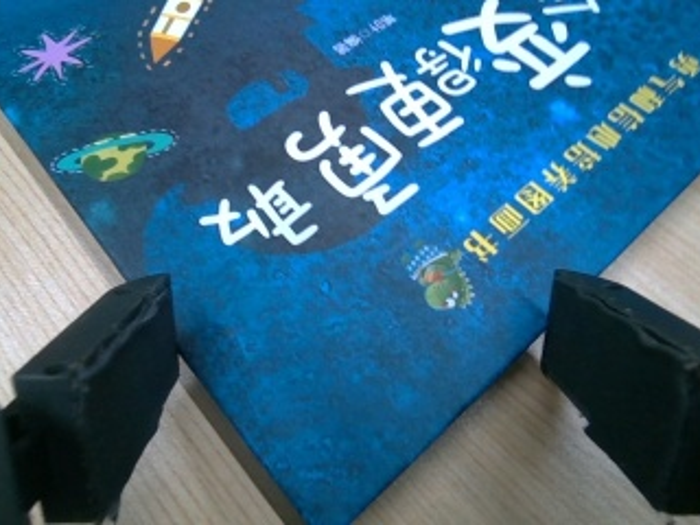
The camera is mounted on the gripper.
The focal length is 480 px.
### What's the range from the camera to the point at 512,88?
Approximately 126 mm.

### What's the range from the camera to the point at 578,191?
Approximately 105 mm.

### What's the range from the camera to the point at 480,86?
Approximately 123 mm.

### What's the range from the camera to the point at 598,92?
Approximately 131 mm.

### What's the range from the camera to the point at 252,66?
Approximately 127 mm.

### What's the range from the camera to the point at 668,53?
Approximately 138 mm.

